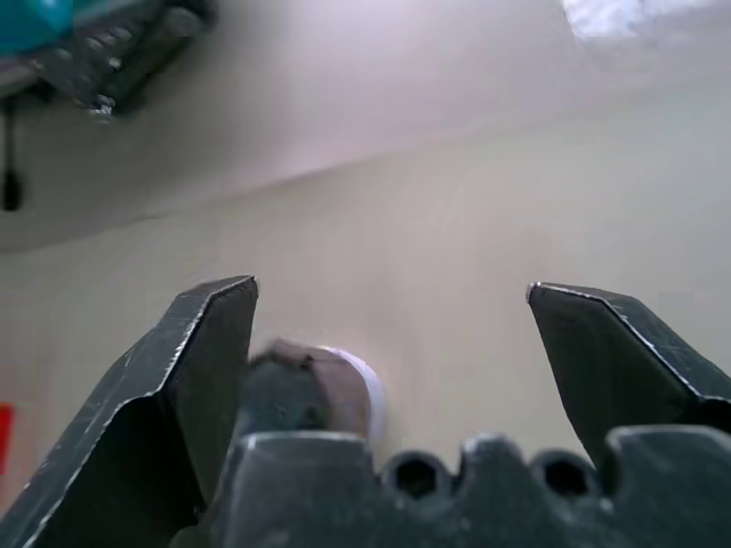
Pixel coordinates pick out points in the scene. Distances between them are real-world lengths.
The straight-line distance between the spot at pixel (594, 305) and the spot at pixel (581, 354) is 1 centimetre.
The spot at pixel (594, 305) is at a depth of 8 centimetres.
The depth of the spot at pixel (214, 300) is 8 centimetres.
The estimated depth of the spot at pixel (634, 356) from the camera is 7 centimetres.
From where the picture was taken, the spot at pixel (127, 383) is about 6 centimetres away.
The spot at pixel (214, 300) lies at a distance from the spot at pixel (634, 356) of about 7 centimetres.
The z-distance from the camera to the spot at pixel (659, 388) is 6 centimetres.
